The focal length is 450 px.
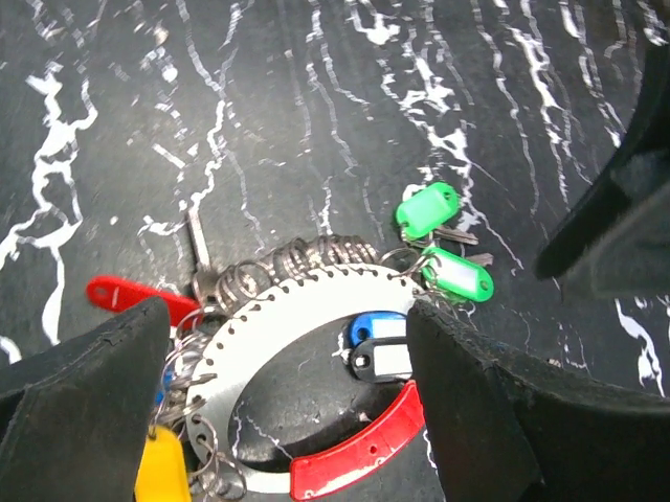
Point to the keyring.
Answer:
(302, 296)

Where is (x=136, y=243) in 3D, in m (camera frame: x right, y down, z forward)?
(-0.090, -0.004, 0.197)

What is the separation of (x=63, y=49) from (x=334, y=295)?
173mm

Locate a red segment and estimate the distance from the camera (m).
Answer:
[359,456], 0.200 m

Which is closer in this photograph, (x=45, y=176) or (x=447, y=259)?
(x=45, y=176)

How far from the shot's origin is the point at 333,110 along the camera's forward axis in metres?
0.26

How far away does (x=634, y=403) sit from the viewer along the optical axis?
70mm

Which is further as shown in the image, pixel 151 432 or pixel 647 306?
pixel 647 306

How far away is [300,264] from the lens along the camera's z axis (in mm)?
218

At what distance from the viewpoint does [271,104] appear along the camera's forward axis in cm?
24.2

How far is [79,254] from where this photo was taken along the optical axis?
0.18m

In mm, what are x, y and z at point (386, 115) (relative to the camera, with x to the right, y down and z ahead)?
(30, -80, 273)

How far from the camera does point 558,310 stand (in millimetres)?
295

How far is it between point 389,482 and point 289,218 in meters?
0.14

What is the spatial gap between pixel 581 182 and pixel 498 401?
0.29 meters

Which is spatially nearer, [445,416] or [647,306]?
[445,416]

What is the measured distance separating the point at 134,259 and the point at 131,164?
45 millimetres

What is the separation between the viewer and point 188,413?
7.08 inches

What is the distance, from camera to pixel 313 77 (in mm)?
257
